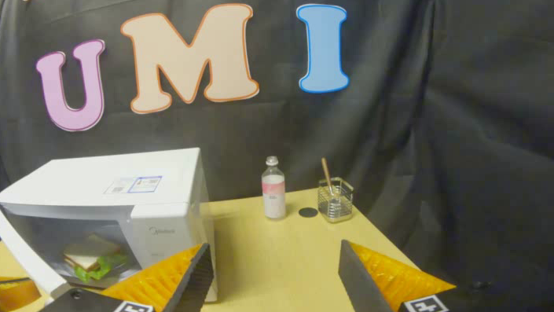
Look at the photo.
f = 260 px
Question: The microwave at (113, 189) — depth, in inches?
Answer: 13.7 inches

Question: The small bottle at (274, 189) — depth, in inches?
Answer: 25.7 inches

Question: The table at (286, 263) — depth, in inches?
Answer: 19.9 inches

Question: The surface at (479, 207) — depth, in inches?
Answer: 23.6 inches

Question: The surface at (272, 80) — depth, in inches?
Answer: 26.5 inches

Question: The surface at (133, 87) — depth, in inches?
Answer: 23.3 inches

